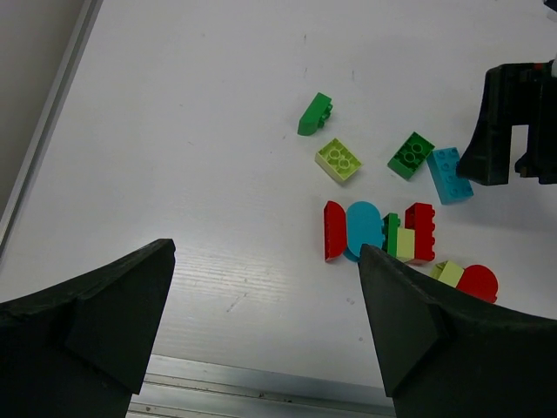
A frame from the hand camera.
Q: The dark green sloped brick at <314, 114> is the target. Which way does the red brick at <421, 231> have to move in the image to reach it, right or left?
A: left
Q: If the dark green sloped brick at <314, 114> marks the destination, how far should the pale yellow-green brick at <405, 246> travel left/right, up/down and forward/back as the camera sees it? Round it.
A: left 9 cm, then up 15 cm, then forward 4 cm
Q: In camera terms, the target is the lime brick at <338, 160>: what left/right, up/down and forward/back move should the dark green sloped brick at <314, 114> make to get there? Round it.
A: right 3 cm, then down 6 cm, then back 0 cm
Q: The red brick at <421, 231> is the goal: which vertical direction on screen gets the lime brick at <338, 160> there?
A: down
